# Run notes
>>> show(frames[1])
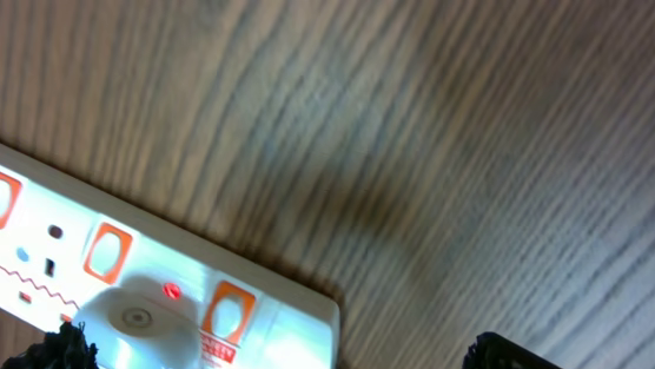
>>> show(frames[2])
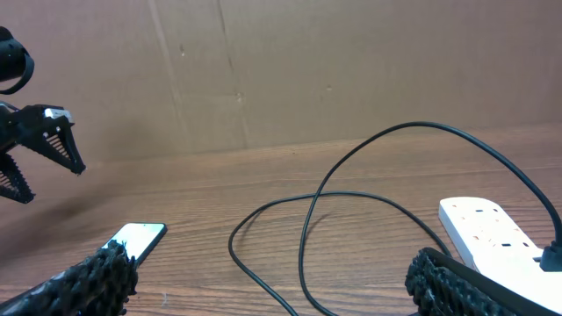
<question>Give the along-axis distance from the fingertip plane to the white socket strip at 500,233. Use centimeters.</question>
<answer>around 16.4 cm</answer>
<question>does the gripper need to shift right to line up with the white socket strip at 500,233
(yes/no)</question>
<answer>yes</answer>
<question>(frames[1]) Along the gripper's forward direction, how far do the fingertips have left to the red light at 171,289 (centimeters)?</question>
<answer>around 4.9 cm</answer>
